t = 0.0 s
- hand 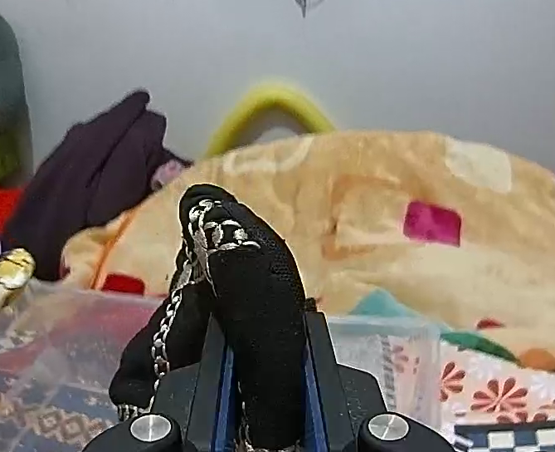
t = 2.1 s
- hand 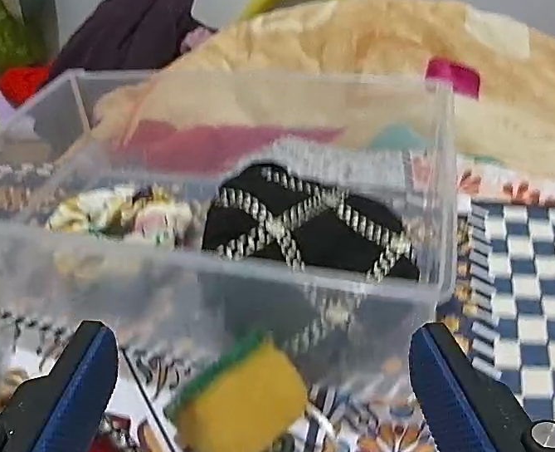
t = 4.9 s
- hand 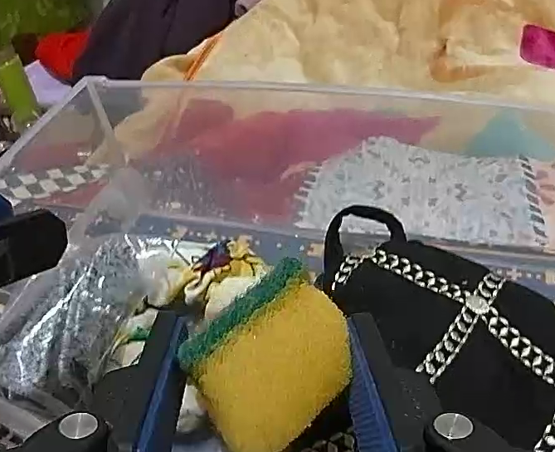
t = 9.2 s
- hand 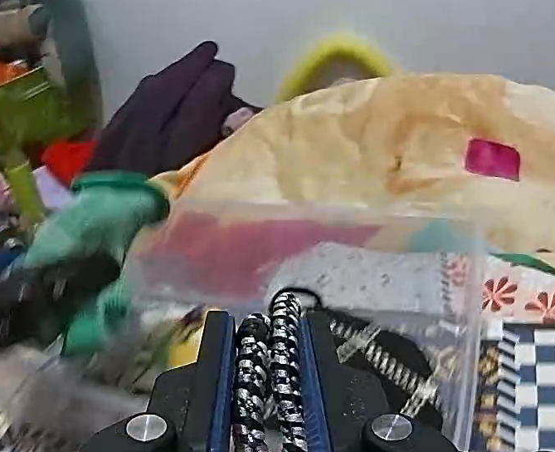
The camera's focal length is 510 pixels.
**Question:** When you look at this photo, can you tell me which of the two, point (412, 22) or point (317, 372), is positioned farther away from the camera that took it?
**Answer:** Point (412, 22) is more distant.

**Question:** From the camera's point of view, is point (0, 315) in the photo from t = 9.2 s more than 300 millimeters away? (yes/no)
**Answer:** No.

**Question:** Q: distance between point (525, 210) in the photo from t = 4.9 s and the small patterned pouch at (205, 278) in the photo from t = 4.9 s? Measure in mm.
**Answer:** That's roughly 137 millimeters.

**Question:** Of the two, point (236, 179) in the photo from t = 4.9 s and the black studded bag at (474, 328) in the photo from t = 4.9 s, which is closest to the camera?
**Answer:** The black studded bag at (474, 328) in the photo from t = 4.9 s is in front.

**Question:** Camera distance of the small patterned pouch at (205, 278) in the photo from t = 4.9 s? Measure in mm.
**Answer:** Around 206 millimeters.

